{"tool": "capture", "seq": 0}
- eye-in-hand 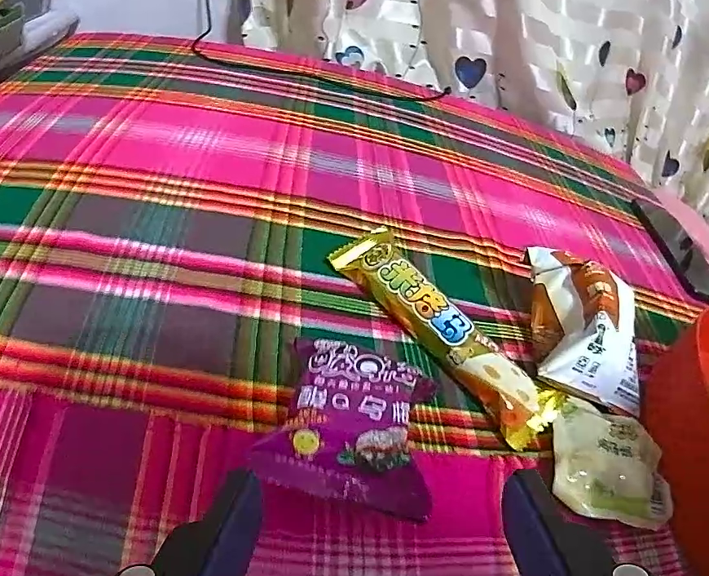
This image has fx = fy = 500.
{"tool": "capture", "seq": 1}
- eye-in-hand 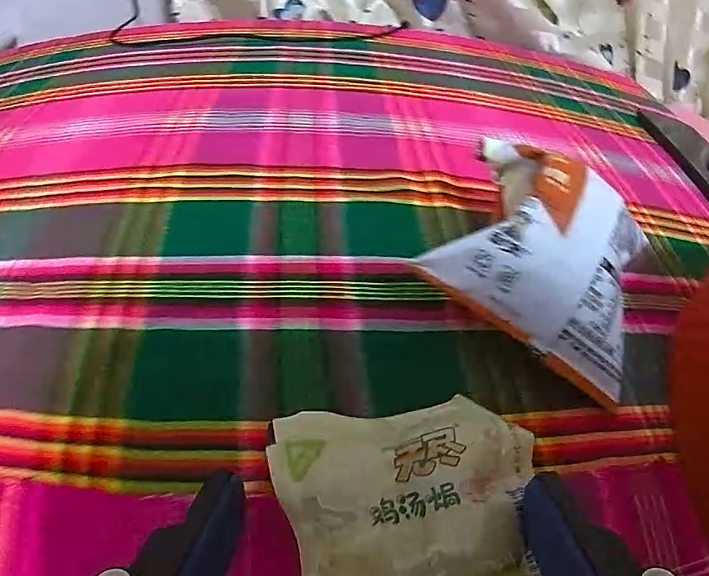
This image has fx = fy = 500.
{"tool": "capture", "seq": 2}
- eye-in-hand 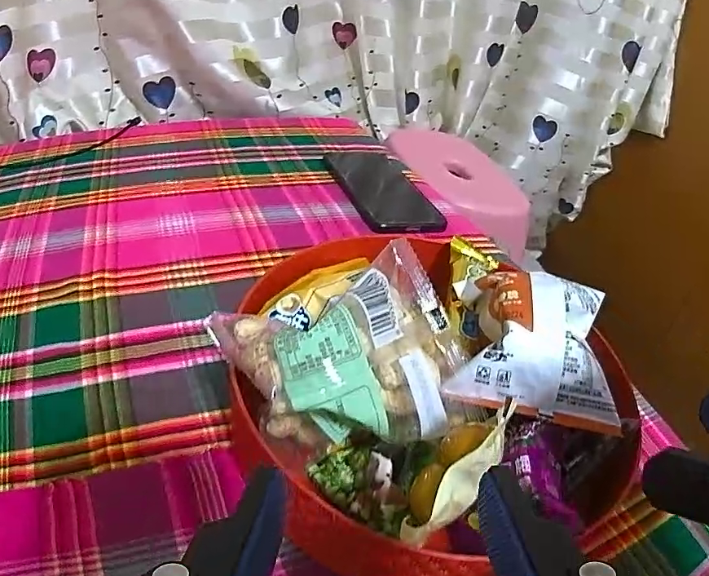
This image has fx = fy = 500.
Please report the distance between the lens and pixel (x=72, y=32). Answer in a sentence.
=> The depth of pixel (x=72, y=32) is 54.9cm.
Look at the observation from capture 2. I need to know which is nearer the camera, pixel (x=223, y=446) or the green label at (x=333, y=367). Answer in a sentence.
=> Measured from the camera, the closer of pixel (x=223, y=446) and the green label at (x=333, y=367) is the green label at (x=333, y=367).
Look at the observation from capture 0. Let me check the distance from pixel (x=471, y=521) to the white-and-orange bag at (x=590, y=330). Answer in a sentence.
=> The 3D distance between pixel (x=471, y=521) and the white-and-orange bag at (x=590, y=330) comes to 10.7cm.
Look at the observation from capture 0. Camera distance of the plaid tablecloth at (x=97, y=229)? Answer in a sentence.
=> The depth of the plaid tablecloth at (x=97, y=229) is 24.4cm.
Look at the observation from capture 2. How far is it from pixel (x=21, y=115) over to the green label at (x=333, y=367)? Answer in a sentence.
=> The green label at (x=333, y=367) lies at a distance from pixel (x=21, y=115) of about 59.6cm.
